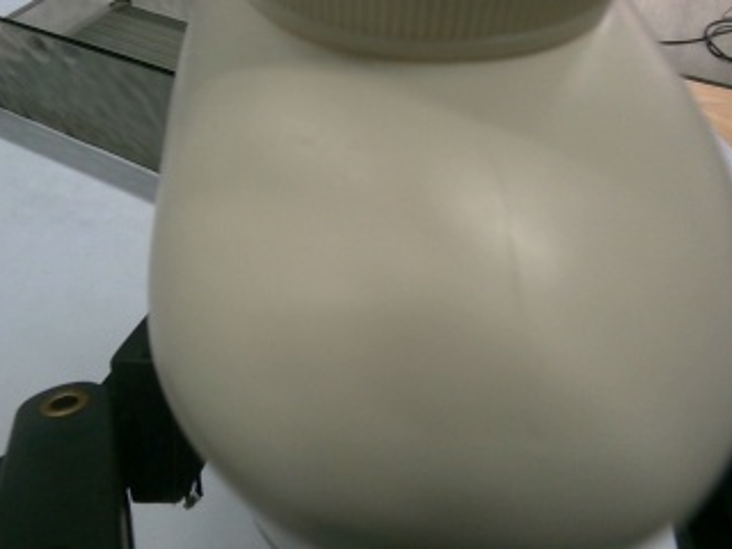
further back: the point at column 101, row 410 or the point at column 12, row 120 ... The point at column 12, row 120
the point at column 149, row 399 distance from lens ... 7.3 centimeters
distance camera to the point at column 113, row 193 ... 27.6 centimeters
the point at column 99, row 65 z distance from camera ... 23.1 centimeters
the point at column 65, row 371 depth from viewpoint ... 21.3 centimeters
the point at column 28, row 211 camera depth ... 26.5 centimeters
